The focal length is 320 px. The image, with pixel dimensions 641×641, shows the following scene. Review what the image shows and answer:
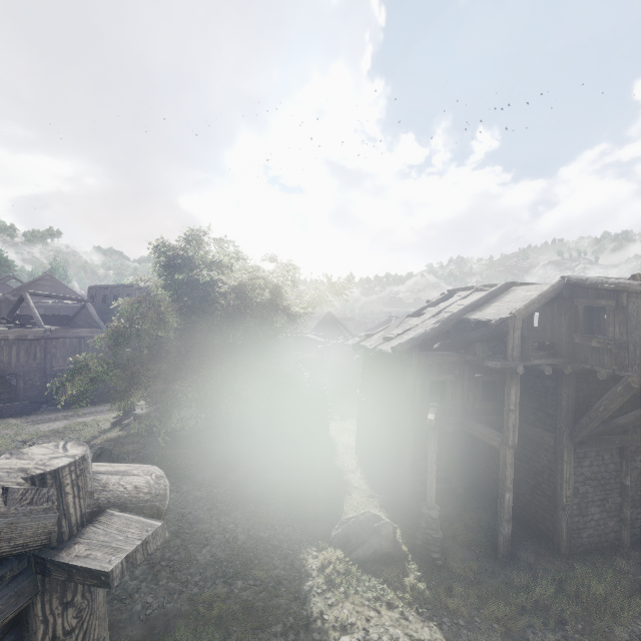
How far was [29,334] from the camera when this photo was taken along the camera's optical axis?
24.9m

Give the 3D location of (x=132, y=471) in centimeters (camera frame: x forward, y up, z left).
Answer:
(286, -135, 168)

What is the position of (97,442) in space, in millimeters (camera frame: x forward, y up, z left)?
(17609, -6686, 12244)

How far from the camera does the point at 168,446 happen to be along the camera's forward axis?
17.8 meters

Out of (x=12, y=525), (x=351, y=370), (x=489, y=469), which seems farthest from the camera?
(x=351, y=370)

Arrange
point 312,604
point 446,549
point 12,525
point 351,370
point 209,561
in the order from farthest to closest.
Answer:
point 351,370 → point 446,549 → point 209,561 → point 312,604 → point 12,525

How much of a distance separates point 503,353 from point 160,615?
13.6 metres

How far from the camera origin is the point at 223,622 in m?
7.96

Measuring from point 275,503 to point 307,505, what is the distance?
132cm

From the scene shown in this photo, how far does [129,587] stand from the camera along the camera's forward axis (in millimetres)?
8680

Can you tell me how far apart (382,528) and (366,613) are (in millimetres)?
2450

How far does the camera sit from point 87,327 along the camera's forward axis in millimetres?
31531

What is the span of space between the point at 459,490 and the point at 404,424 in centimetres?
535

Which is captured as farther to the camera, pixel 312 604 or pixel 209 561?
pixel 209 561

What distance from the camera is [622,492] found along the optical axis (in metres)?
11.8

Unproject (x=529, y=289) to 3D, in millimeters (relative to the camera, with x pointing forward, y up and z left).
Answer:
(12461, 1188, -8119)

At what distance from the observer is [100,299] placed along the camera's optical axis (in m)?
35.6

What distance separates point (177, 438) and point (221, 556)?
10625 mm

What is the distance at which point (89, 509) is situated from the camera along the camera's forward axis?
230 centimetres

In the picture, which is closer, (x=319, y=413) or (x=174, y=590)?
(x=174, y=590)

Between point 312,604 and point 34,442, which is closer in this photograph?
point 312,604

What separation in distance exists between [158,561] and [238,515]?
312 cm

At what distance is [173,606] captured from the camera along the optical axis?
27.1 ft
